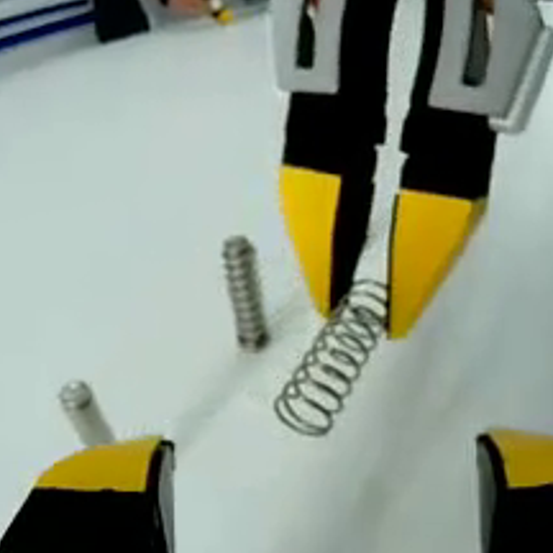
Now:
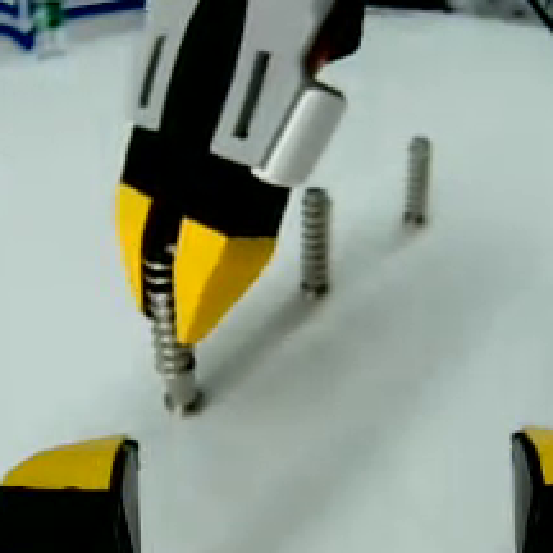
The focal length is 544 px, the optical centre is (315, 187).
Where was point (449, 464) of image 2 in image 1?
[417, 520]
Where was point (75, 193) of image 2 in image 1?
[7, 249]
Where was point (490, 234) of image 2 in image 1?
hidden
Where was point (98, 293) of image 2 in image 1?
[35, 363]
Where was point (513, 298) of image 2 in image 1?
[472, 313]
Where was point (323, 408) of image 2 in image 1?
[276, 471]
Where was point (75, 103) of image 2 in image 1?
[6, 145]
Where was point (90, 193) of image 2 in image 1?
[22, 247]
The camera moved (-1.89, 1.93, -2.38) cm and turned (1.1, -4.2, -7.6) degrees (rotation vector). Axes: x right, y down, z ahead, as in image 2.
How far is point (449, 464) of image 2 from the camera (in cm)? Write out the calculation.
Match in image 1: (417, 520)
Lens distortion: too large to triangulate
Depth ≈ 18.0 cm
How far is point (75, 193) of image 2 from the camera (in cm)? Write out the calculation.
Match in image 1: (7, 249)
Lens distortion: too large to triangulate
Depth ≈ 39.1 cm
